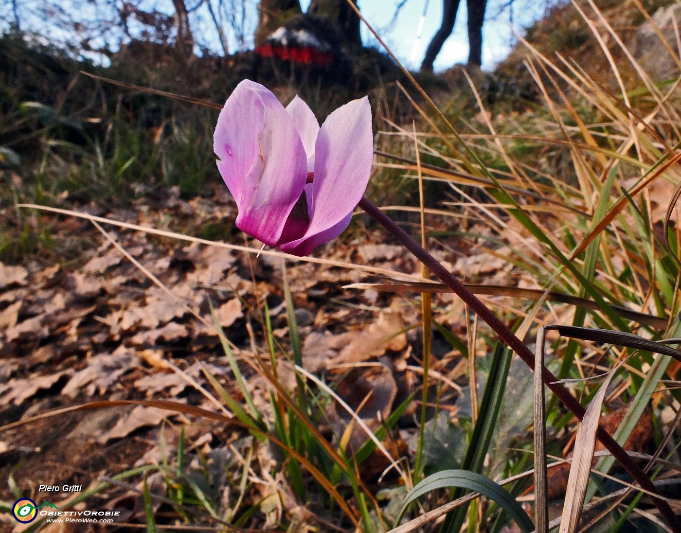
Judging by the image, how wide do you think the pink cyclamen flower is? Report lengths in centimeters.
About 2.4 cm.
Jaw opening for the pink petal at [259, 160]? Report lengths in centimeters.
About 1.2 cm.
Which is farther away in this picture, the dry grass blade at [215, 244] or the pink cyclamen flower?
The dry grass blade.
